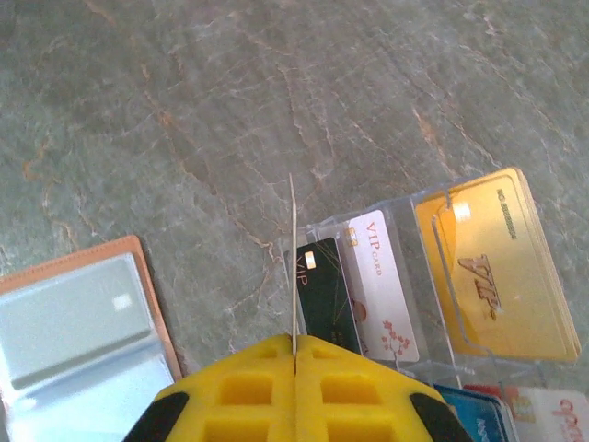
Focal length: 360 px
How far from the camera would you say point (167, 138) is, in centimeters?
Looks like 26.9 centimeters.
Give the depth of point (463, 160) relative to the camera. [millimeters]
I'd estimate 299 millimeters.
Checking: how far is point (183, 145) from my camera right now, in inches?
Depth: 10.6 inches.
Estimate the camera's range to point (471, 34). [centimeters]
32.4 centimeters or so.
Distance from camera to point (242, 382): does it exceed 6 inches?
No
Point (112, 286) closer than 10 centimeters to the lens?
No
